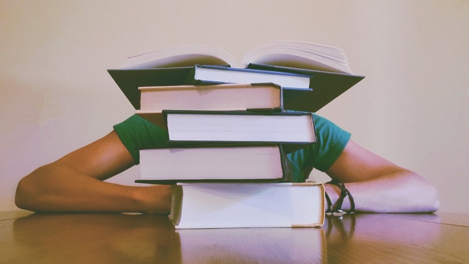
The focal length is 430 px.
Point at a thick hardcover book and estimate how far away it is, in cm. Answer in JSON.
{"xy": [262, 54], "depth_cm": 52.5}
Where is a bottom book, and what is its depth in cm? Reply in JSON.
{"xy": [247, 205], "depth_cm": 50.5}
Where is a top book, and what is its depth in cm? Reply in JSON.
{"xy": [254, 56], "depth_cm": 52.8}
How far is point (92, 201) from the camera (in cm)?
73.2
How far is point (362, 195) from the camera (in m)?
0.737
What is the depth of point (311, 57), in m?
0.528
